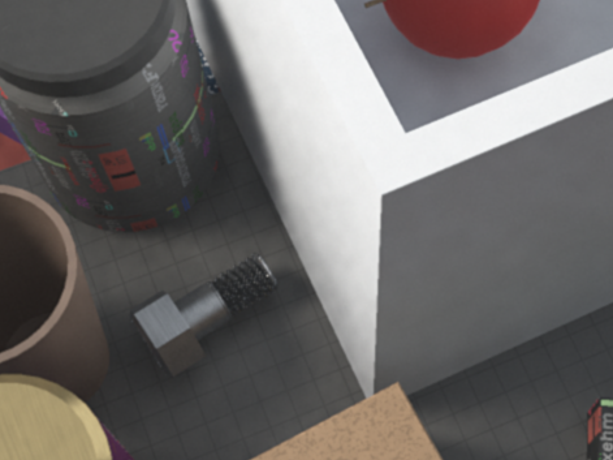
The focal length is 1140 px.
Is the jar at (95, 73) less than 0.2 m away from where the picture was taken? Reply YES or NO. NO.
Need depth of the surface at (129, 257) from the camera. Use m. No need to be exact. ~0.52 m.
Work out how far the surface at (337, 392) is from the camera's viewpoint. Use m. No need to be exact. ~0.49 m.
Give me the depth of the surface at (54, 216). Use m. No need to be exact. ~0.41 m.
For this image, determine the depth of the surface at (270, 428). Use m. No need to be exact. ~0.49 m.
Find the depth of the surface at (165, 52). Use m. No need to be exact. ~0.43 m.
Find the depth of the surface at (219, 189). Use m. No need to be exact. ~0.53 m.
how far apart the jar at (95, 73) and the surface at (54, 216)
Use m. No need to be exact. ~0.05 m.
